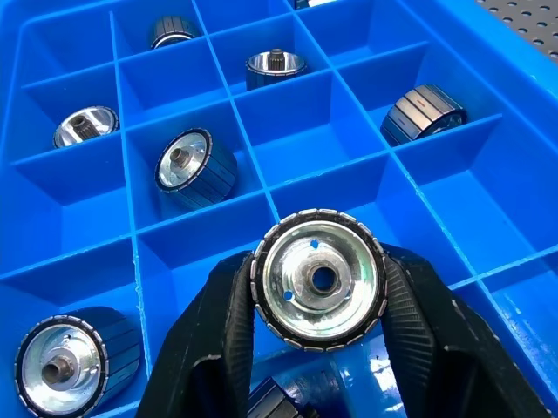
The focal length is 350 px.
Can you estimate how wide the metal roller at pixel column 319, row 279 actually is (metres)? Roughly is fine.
0.04 m

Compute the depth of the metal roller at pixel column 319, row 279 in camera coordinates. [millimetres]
97 mm

